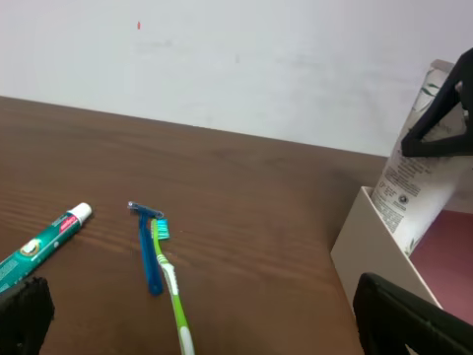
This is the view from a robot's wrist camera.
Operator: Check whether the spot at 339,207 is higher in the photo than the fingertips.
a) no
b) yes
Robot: b
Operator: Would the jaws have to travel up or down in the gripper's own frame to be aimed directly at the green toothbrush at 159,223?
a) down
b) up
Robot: a
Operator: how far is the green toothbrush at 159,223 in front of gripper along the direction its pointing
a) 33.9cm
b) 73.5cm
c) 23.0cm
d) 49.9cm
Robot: c
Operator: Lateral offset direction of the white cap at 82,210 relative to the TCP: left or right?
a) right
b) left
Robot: b
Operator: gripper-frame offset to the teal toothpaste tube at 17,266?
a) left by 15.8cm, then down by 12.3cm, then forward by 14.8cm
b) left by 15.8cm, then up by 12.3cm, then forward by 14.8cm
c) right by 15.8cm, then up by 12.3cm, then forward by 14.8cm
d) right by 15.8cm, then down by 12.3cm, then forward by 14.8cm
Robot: a
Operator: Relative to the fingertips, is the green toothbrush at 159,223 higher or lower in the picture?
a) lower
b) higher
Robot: b
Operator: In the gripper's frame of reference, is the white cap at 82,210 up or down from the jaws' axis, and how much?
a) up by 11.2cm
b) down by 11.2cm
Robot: b
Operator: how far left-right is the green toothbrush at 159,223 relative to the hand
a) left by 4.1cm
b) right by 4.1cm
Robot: a
